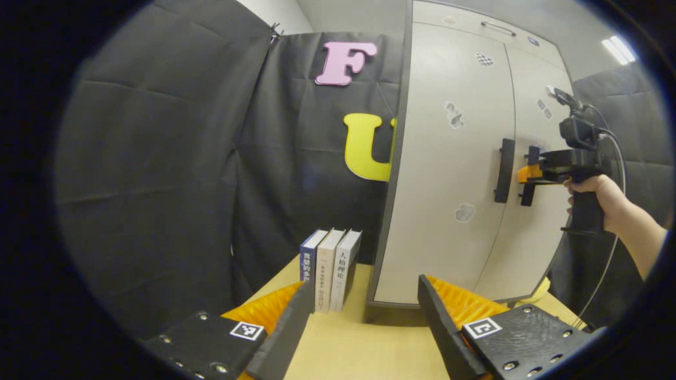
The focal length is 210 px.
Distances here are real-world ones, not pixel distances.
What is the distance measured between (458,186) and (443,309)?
0.352 m

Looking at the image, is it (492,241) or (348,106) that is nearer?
(492,241)

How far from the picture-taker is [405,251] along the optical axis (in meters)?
0.426

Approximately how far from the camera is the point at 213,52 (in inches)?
23.40

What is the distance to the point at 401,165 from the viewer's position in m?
0.399

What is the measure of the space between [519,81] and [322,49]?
969mm

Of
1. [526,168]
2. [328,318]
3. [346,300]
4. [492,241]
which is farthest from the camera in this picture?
[346,300]

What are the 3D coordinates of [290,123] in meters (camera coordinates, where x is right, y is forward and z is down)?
(-0.232, 0.924, -0.350)

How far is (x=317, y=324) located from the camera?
0.504 m

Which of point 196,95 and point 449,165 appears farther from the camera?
point 196,95

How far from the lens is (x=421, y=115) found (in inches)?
14.64

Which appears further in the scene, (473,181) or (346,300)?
(346,300)

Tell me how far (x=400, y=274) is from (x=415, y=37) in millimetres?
642

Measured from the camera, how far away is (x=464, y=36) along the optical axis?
303mm

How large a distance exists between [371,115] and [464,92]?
553 mm

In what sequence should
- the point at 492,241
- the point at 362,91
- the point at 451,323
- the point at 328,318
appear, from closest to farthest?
the point at 451,323, the point at 492,241, the point at 328,318, the point at 362,91

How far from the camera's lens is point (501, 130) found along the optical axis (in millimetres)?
329

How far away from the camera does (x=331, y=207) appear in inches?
36.81

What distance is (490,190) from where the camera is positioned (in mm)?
358

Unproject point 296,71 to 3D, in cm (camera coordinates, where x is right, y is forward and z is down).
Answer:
(-23.3, 89.3, -67.7)

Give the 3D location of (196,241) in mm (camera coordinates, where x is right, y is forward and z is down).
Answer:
(-614, 726, 257)

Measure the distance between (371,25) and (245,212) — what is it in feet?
5.111

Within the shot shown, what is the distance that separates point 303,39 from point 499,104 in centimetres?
107.1
